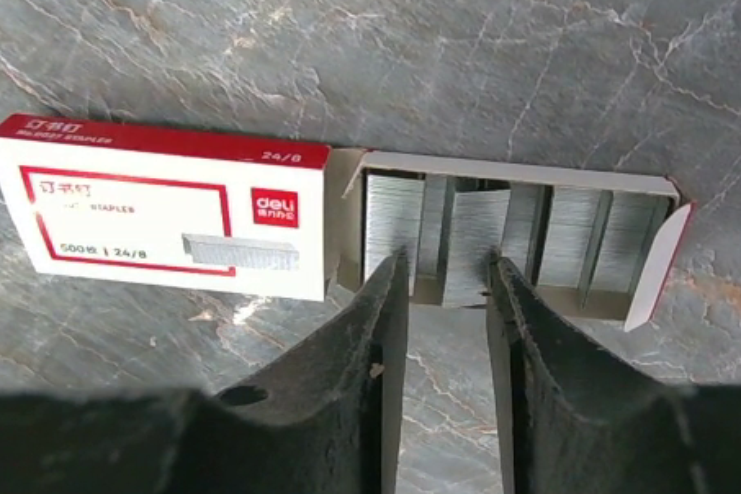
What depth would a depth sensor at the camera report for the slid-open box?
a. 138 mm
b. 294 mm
a

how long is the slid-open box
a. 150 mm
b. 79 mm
a

